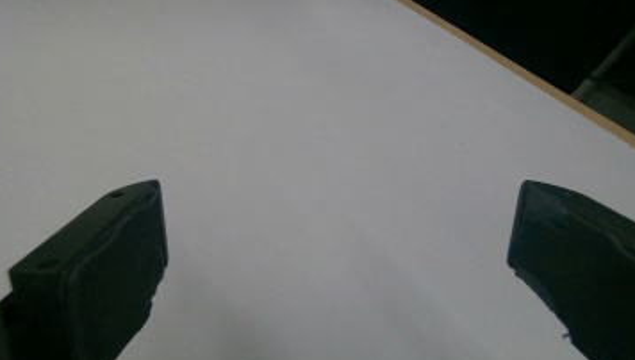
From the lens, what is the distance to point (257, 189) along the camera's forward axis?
7.23 inches

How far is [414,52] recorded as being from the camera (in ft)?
1.181

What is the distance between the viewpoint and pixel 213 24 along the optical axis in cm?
28.4

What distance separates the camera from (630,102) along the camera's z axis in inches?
54.47

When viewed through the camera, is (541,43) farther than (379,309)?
Yes

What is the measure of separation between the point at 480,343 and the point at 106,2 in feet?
0.993

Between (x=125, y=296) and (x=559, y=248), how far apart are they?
3.26 inches

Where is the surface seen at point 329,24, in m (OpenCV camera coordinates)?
(0.010, -0.142, 0.348)

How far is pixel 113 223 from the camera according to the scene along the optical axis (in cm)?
6.9

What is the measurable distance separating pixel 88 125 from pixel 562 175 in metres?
0.300

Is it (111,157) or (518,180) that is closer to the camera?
(111,157)

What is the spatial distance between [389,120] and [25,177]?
0.671ft

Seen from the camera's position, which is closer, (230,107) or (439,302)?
(439,302)

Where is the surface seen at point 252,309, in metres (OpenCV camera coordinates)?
(-0.024, 0.047, 0.142)

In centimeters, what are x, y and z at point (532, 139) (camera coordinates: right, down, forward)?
(16.6, -3.1, 30.4)

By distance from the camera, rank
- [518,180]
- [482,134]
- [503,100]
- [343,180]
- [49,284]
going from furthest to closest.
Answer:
[503,100] → [482,134] → [518,180] → [343,180] → [49,284]

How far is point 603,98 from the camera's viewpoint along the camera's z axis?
139.8 cm

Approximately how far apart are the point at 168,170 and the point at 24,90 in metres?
0.085

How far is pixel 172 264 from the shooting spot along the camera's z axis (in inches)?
5.68

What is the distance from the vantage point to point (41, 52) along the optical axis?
20.4cm

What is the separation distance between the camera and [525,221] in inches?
3.35

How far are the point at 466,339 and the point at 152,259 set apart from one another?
0.135m

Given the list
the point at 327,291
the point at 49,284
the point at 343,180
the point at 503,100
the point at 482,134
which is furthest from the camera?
the point at 503,100
